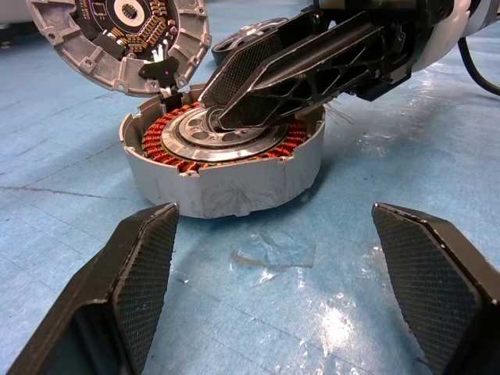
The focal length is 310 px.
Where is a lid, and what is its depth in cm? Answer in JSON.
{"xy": [136, 47], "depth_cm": 16.1}
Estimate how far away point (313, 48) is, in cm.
11.8
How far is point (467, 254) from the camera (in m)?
0.07
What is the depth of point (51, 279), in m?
0.12
